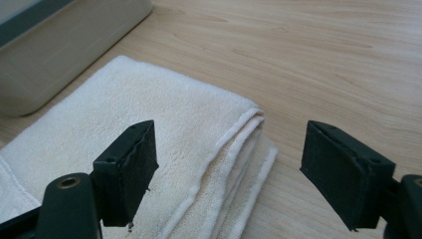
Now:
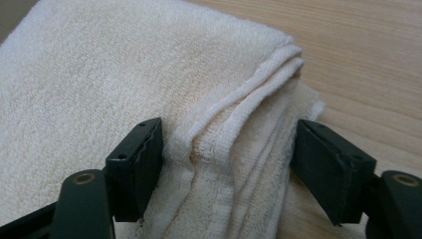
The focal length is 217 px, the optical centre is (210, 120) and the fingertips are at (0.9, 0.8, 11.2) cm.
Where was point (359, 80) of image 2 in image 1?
[301, 136]
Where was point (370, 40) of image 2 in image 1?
[309, 110]
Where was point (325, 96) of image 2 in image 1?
[279, 145]
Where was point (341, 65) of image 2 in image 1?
[291, 125]
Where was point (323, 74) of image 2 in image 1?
[279, 130]
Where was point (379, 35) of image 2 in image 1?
[315, 107]
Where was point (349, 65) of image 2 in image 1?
[296, 125]
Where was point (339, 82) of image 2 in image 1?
[289, 136]
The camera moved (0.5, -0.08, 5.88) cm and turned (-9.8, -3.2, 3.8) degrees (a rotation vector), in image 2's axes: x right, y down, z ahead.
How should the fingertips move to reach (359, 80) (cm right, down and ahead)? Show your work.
Match in image 1: (301, 136)
Lens distortion: small
With the camera's turn undone = (301, 136) rotated by (9.8, 3.2, -3.8) degrees = (316, 92)
Disparity in x = 316 - 359 = -43 px
Pixels from centre = 316 - 210 = 106 px
Depth = (focal length * move right - pixels from centre * move ahead) / disparity = (217 * 0.5 - 106 * 5.88) / (-43) = (108.5 - 623.28) / (-43) = -514.78 / (-43) = 12.0 cm
Right of the camera: about 8.4 cm
Down from the camera: about -2.2 cm
From the fingertips = (right, down, depth) - fingertips = (8.4, -2.2, 12.0) - (0.9, 0.8, 11.2) = (7.5, -3.0, 0.8) cm
Between the fingers? no
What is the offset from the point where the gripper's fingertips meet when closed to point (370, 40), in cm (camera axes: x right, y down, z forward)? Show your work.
Match in image 1: (309, 110)
Lens distortion: small
With the camera's turn undone = (309, 110) rotated by (9.8, 3.2, -3.8) degrees = (325, 64)
Disparity in x = 325 - 370 = -45 px
Pixels from centre = 325 - 210 = 115 px
Depth = (focal length * move right - pixels from centre * move ahead) / disparity = (217 * 0.5 - 115 * 5.88) / (-45) = (108.5 - 676.2) / (-45) = -567.7 / (-45) = 12.6 cm
Right of the camera: about 9.5 cm
Down from the camera: about -4.7 cm
From the fingertips = (right, down, depth) - fingertips = (9.5, -4.7, 12.6) - (0.9, 0.8, 11.2) = (8.6, -5.5, 1.4) cm
Between the fingers? no
